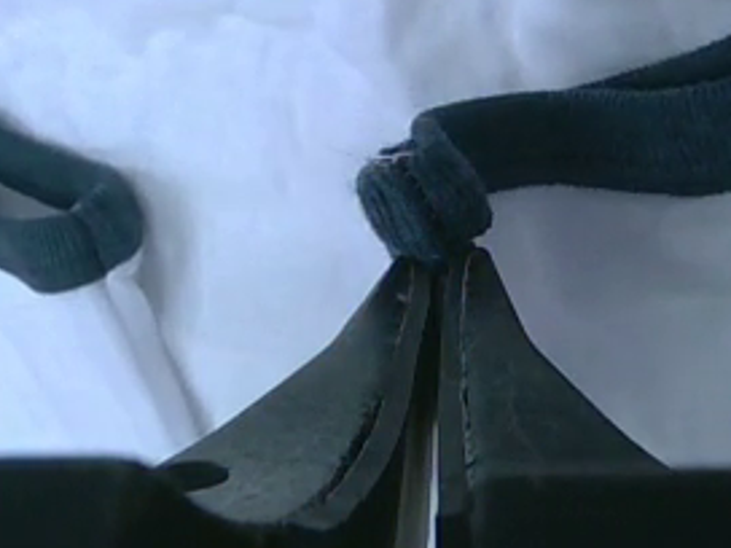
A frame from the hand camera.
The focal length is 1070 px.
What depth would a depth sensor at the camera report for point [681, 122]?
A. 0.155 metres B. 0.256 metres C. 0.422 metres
A
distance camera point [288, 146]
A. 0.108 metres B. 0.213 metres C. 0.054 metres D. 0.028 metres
B
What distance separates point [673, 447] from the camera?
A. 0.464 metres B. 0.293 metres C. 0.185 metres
C
